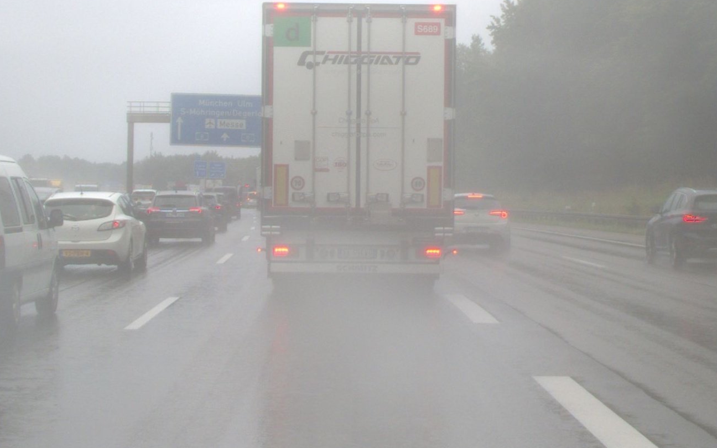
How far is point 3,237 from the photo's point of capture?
61.6 ft

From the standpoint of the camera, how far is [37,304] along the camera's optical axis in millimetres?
18908

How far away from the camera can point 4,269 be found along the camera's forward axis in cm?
1878

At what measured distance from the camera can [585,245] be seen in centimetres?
2501

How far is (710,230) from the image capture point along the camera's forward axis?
36.0 m

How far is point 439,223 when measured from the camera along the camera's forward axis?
25.2 metres

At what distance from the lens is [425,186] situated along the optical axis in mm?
25033

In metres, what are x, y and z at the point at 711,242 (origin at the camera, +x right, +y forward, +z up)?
(6.71, 35.97, -0.35)

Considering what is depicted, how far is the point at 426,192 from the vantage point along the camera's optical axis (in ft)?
82.6

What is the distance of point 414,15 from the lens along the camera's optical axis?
82.6 ft
